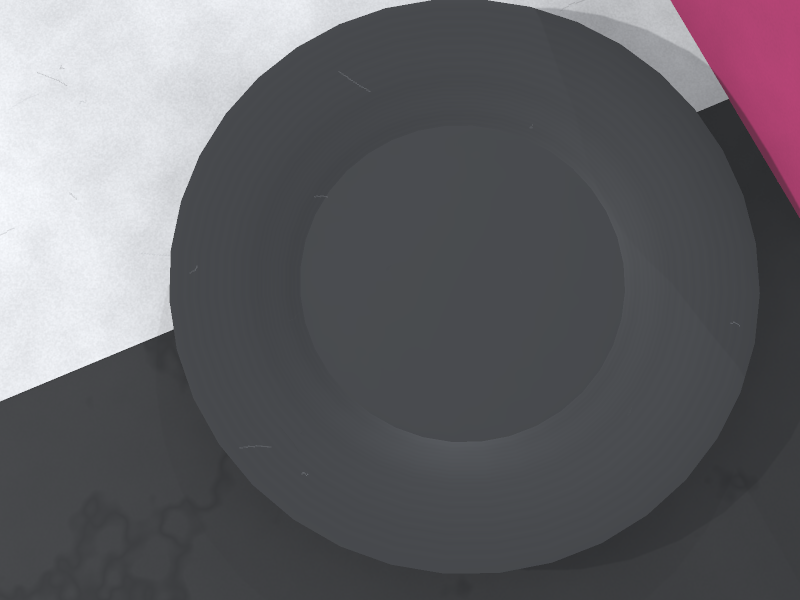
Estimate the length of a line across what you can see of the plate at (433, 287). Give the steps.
Actual size: about 18.0 cm
Endpoints: (170, 287), (758, 287)
Apparent size = 758 - 170 = 588 px
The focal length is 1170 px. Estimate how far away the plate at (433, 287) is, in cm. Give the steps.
Distance from the camera = focal length * actual size / apparent size = 1170 * 18.0 / 588 = 35.8 cm
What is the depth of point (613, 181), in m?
0.37
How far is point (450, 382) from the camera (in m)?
0.36
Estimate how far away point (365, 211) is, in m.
0.37
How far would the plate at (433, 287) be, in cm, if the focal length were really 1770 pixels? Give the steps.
Distance from the camera = focal length * actual size / apparent size = 1770 * 18.0 / 588 = 54.2 cm
